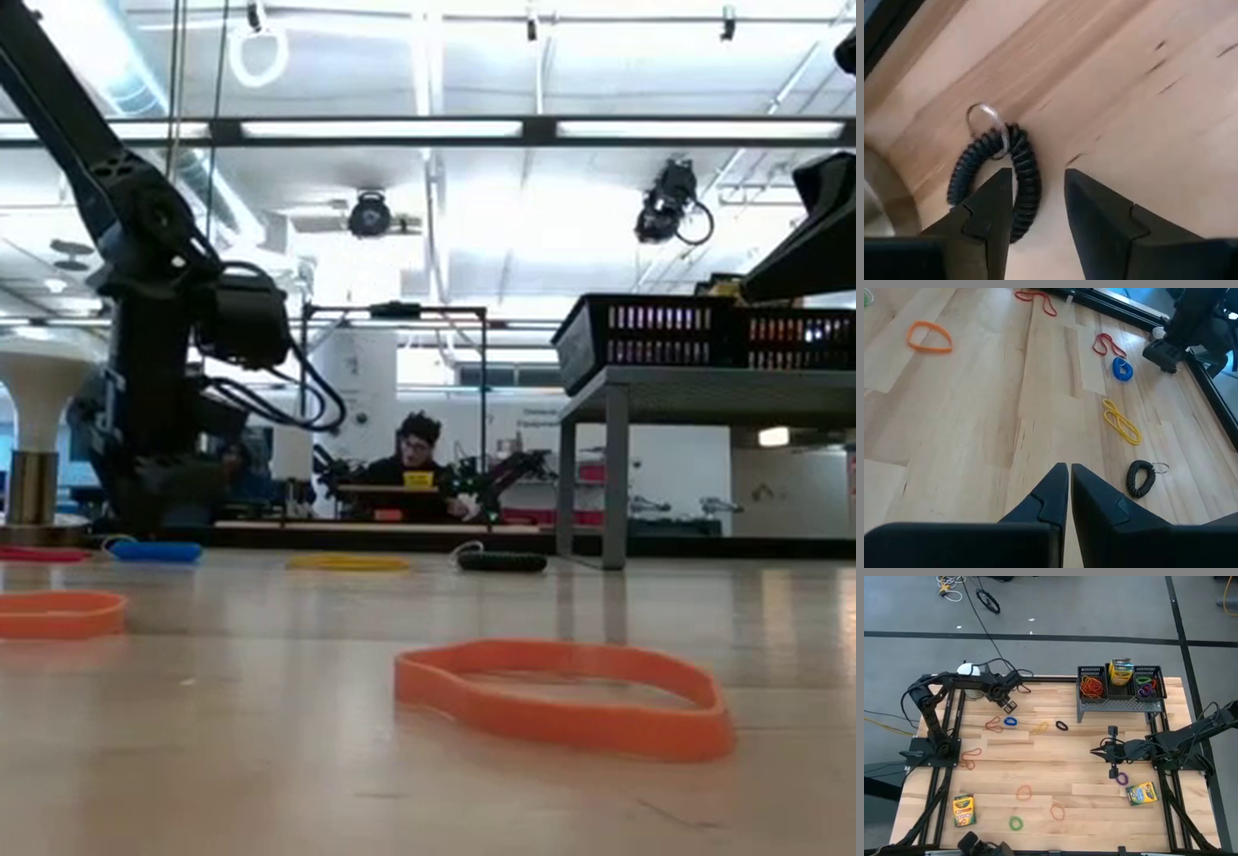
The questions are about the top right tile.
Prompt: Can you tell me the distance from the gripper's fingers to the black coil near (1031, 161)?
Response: 0.9 centimetres

